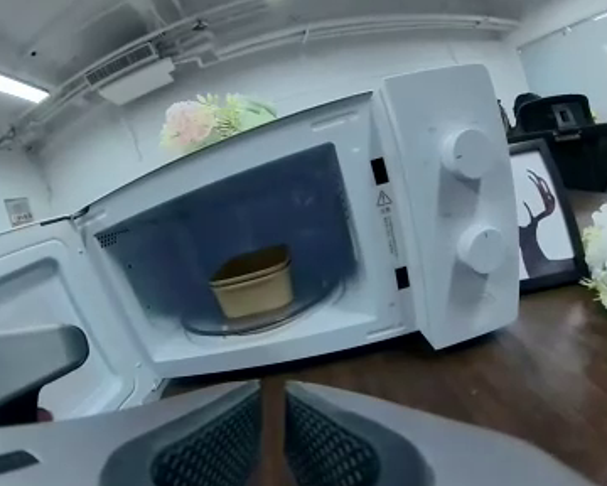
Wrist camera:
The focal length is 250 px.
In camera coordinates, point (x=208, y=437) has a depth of 65 millimeters.
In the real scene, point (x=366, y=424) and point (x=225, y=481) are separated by 56 millimeters, point to point.
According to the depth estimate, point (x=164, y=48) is 2535 millimeters from the camera.
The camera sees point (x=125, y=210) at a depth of 233 millimeters.
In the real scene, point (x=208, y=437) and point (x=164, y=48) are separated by 3932 millimeters, point to point.
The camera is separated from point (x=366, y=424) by 71 millimeters.
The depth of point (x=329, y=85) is 3262 millimeters.
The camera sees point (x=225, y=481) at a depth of 68 millimeters.
